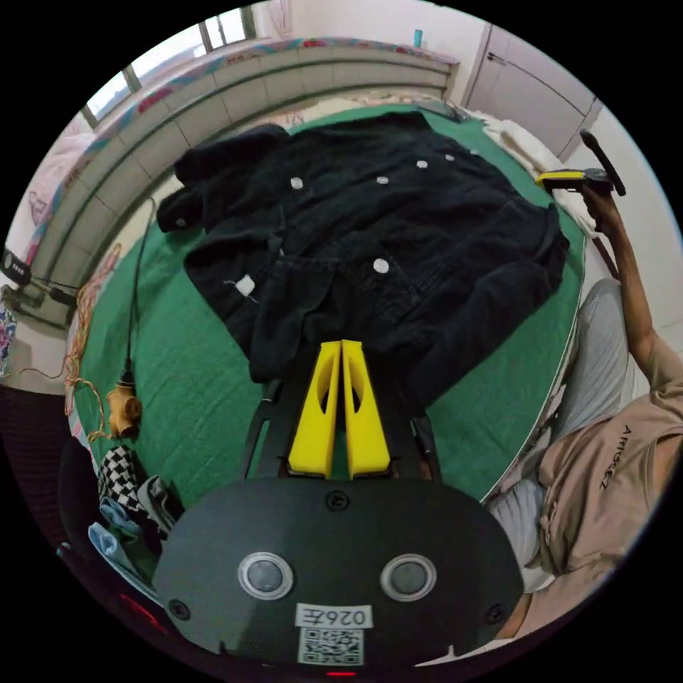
What's the camera's distance to the spot at (260,227)?
Options: 0.228 m | 0.369 m
Answer: 0.228 m
What depth would a depth sensor at the camera report for the spot at (234,260)?
Options: 0.149 m | 0.219 m
Answer: 0.219 m
Is the spot at (249,234) less than 0.09 m from the camera?
Options: Yes | No
Answer: No
What's the as-the-crow-flies distance from the spot at (253,284) to the spot at (249,234)?
Options: 0.046 m | 0.073 m | 0.029 m
Answer: 0.073 m
Depth reading at the spot at (253,284)?
Options: 0.302 m | 0.216 m
Answer: 0.216 m
Depth estimate for the spot at (263,208), please.
Options: 0.239 m | 0.444 m
Answer: 0.239 m
What's the distance to the spot at (458,338) from the camera position?
Options: 0.090 m | 0.021 m | 0.044 m | 0.186 m
Answer: 0.186 m
